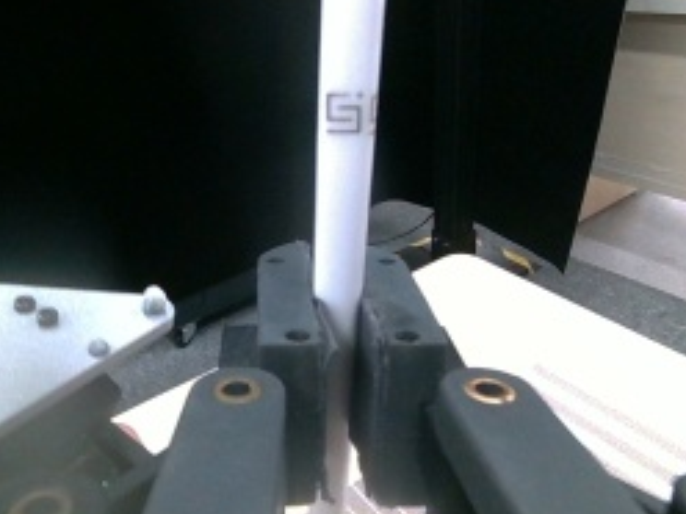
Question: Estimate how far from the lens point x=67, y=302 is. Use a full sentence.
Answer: Measured from the camera, point x=67, y=302 is 14.6 cm away.

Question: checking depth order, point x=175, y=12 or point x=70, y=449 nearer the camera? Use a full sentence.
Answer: Of point x=175, y=12 and point x=70, y=449, the camera is closer to point x=70, y=449.

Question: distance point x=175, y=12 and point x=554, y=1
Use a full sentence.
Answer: The estimated distance from point x=554, y=1 to point x=175, y=12 is 76.3 cm.

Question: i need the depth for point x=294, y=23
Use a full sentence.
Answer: The image puts point x=294, y=23 at a depth of 133.4 cm.

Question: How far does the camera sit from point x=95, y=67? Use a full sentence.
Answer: The z-distance from the camera to point x=95, y=67 is 108.2 cm.

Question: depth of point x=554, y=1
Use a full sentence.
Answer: Relative to the camera, point x=554, y=1 sits at a depth of 126.6 cm.

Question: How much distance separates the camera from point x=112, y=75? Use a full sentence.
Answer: The distance between the lens and point x=112, y=75 is 110.9 cm.

